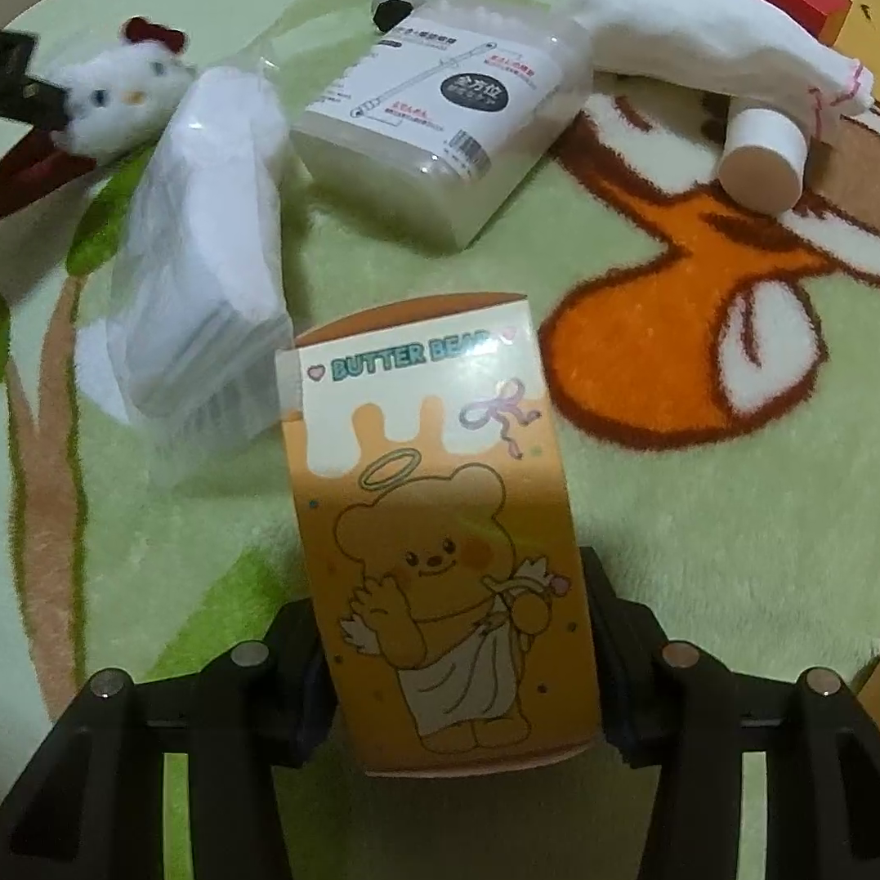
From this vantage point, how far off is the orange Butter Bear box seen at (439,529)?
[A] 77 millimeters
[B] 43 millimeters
[A]
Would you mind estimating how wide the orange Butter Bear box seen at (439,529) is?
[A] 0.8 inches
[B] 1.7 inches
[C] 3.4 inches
[B]
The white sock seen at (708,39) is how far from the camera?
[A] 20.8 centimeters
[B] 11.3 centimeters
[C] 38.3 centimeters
[B]
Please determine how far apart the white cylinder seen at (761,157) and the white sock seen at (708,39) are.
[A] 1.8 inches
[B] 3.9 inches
[A]
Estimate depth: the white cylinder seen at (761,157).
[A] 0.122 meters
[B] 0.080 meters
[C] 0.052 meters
[A]
